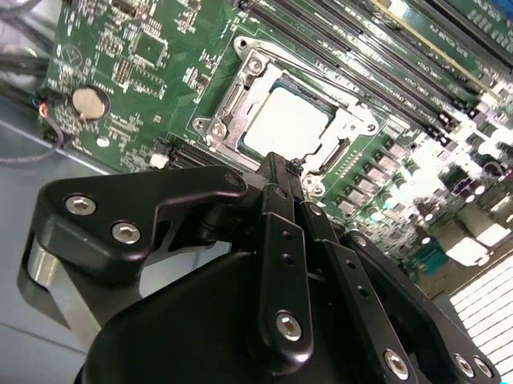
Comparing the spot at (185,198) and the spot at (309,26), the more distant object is the spot at (309,26).
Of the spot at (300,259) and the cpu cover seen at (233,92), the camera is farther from the cpu cover seen at (233,92).
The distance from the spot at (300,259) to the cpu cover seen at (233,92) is 13.1 centimetres.
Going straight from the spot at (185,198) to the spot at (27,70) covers 18.7 centimetres.
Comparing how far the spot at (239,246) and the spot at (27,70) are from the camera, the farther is the spot at (27,70).
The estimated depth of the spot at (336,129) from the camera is 19.5 centimetres.
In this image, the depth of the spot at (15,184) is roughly 17.7 centimetres.
